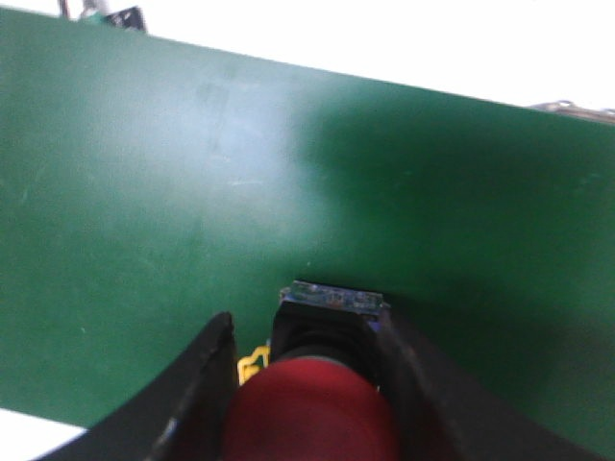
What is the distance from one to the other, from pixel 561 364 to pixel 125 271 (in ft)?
0.515

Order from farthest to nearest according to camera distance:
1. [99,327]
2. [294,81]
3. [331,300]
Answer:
[99,327] > [294,81] > [331,300]

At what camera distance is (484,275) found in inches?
6.33

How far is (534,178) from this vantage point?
155 mm

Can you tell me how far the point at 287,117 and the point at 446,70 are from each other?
3.72 inches

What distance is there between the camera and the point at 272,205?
0.541ft

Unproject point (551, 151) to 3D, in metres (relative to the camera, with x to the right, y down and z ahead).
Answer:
(0.077, -0.022, 0.153)

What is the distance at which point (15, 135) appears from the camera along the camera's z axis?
6.69 inches

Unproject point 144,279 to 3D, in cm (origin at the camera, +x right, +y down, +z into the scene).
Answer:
(-6.1, 2.2, 17.3)

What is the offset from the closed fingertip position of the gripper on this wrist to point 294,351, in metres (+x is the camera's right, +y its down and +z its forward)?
(-0.004, -0.001, -0.009)

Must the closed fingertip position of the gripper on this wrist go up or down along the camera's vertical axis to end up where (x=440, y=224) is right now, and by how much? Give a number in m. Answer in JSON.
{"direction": "up", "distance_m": 0.030}

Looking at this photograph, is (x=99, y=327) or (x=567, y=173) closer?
(x=567, y=173)

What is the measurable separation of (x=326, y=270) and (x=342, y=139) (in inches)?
1.81

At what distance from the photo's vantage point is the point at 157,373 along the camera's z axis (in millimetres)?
178

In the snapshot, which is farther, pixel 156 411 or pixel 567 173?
pixel 567 173

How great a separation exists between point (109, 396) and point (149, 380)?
0.018 m

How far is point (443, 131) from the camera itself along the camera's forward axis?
0.510 feet

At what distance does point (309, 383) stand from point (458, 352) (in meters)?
0.092

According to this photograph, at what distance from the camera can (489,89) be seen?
0.214 m

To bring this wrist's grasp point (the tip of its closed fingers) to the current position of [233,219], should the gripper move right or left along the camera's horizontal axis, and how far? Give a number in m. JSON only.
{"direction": "left", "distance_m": 0.028}

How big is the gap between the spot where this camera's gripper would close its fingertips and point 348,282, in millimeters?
51

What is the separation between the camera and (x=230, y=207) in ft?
0.546

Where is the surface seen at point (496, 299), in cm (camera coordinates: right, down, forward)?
(6.3, 2.7, 16.2)

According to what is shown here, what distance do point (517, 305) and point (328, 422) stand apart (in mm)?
100

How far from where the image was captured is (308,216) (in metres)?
0.164

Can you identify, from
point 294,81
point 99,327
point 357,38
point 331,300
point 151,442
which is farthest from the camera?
point 357,38

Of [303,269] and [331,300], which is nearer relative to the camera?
[331,300]
